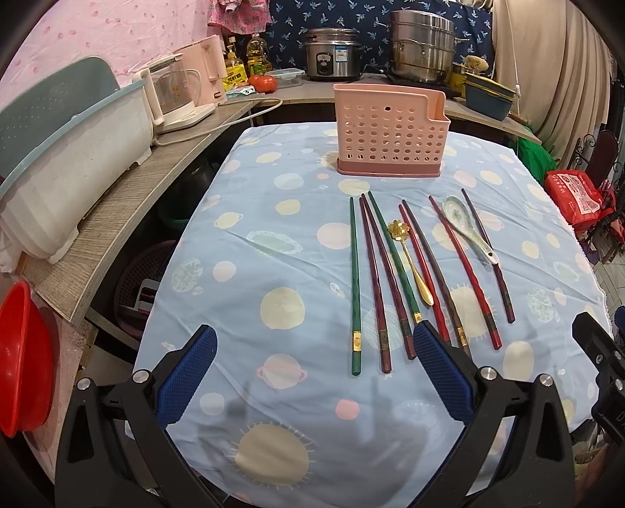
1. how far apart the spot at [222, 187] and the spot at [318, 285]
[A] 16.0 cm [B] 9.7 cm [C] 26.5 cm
C
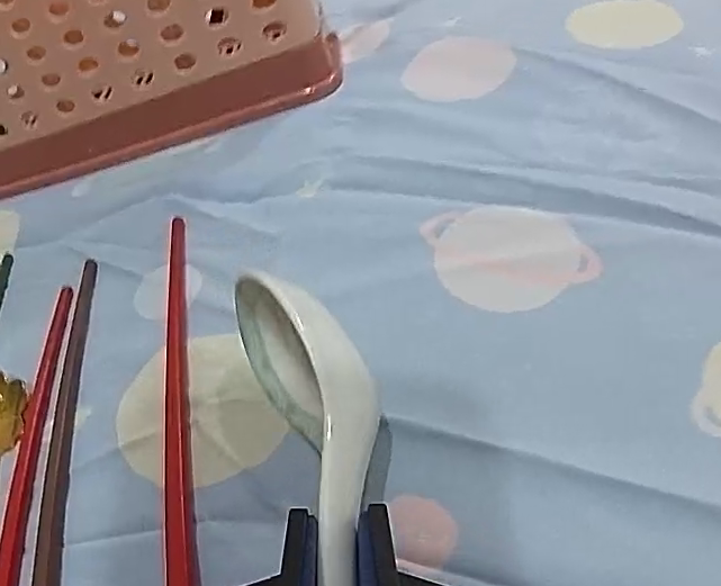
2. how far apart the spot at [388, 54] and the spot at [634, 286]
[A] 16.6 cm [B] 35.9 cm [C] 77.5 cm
A
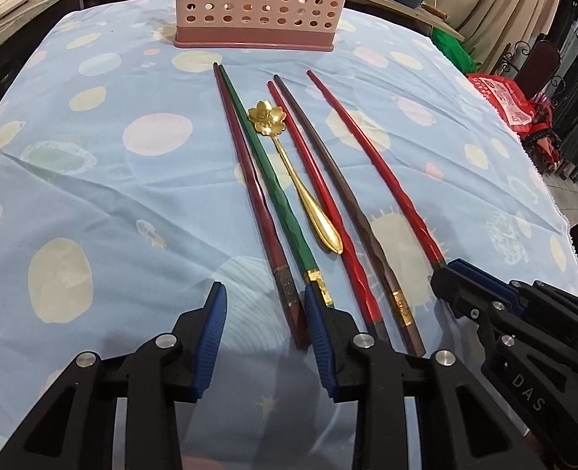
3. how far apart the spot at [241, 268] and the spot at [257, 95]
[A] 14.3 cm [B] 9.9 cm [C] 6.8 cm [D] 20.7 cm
A
